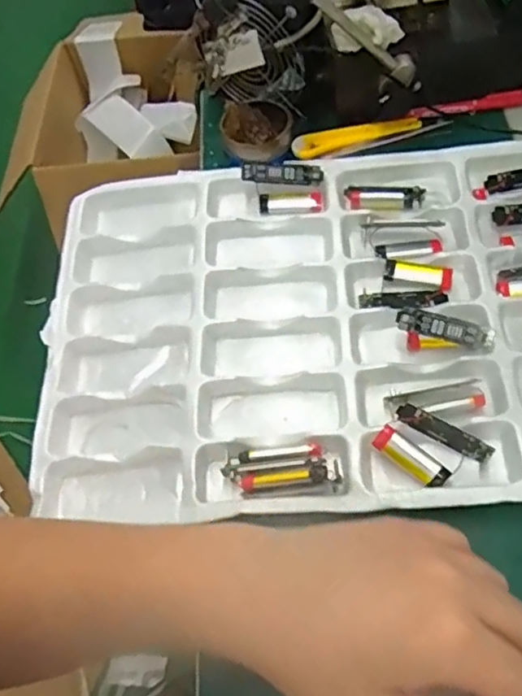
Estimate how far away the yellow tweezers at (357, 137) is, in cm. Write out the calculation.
Edges: (291, 149), (422, 123)
Actual span across the view ≈ 12.5 cm
Span in pixels = √((422 − 291)² + (149 − 123)²) = 134 px
Focal length ≈ 620 px
Depth = focal length × actual span ÷ span in pixels = 620 × 12.5 ÷ 134 = 57.8 cm
